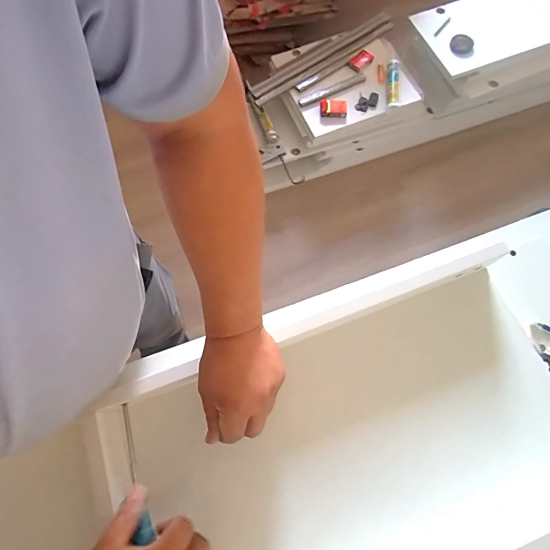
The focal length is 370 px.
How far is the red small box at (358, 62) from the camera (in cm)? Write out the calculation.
Edges: (351, 69), (370, 52)
True span ≈ 10.1 cm
Span in the image = √((370 − 351)² + (69 − 52)²) = 25 px
Depth = focal length × true span / span in the image = 370 × 10.1 / 25 = 149.5 cm
